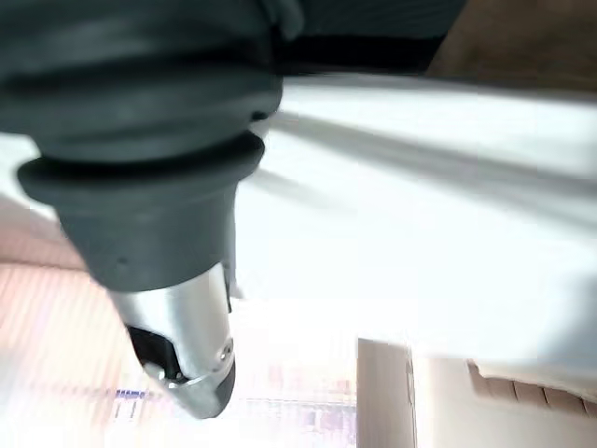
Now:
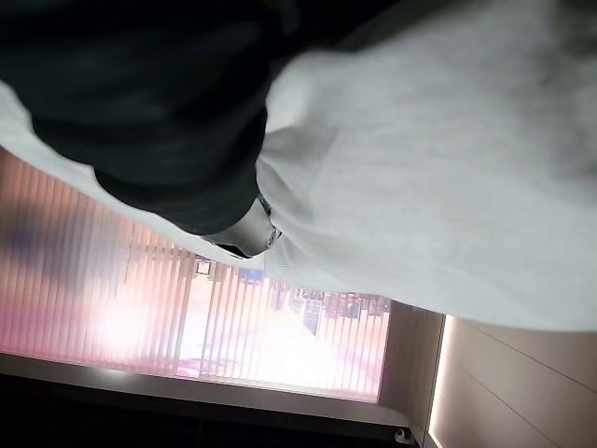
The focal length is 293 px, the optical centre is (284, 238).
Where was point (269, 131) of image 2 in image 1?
out of view
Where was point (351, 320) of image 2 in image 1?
out of view
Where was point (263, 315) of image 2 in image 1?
out of view
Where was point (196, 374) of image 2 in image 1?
out of view
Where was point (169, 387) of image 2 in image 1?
out of view
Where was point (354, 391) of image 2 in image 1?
out of view
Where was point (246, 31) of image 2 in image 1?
out of view
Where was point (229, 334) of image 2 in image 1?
out of view
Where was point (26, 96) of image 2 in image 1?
on the gripper
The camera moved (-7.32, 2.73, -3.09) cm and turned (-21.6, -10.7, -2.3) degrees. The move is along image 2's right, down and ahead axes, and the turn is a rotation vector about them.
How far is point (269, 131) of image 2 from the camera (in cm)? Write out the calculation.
Same point in image 1: out of view, so can't triangulate
Depth by eye: about 9.4 cm
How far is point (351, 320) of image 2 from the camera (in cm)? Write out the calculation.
Same point in image 1: out of view, so can't triangulate
Depth by eye: about 139.6 cm
